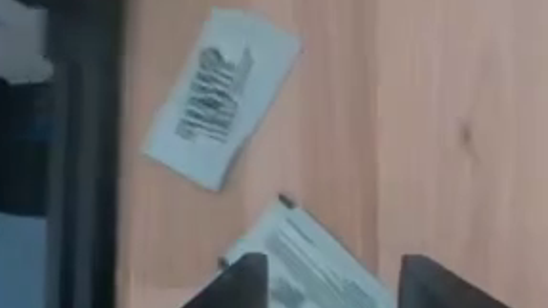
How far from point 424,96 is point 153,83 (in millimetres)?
100

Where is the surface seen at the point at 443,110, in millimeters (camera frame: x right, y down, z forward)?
(57, -15, 209)

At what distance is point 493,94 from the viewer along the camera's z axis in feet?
0.68

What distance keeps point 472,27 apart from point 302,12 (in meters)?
0.06

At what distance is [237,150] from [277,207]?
2.6 centimetres

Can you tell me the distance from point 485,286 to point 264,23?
0.12 meters

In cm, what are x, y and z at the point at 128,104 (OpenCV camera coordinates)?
(-5.5, -1.9, 23.8)

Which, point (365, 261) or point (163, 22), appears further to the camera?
point (163, 22)

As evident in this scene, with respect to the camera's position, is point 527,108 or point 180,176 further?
point 180,176

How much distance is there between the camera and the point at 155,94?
23.5 cm

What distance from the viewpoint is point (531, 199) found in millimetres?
199

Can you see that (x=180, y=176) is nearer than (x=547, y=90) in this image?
No

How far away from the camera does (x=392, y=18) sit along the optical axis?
217 mm

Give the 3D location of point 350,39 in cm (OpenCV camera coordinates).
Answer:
(2.7, -4.0, 22.0)

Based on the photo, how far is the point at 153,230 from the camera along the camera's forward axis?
9.03 inches

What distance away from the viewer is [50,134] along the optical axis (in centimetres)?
24.5

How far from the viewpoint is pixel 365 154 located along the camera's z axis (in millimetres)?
214

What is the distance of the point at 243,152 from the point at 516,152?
9.3 centimetres

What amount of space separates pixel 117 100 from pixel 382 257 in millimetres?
116

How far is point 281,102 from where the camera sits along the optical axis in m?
0.22

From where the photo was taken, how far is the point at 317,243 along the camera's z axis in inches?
8.42
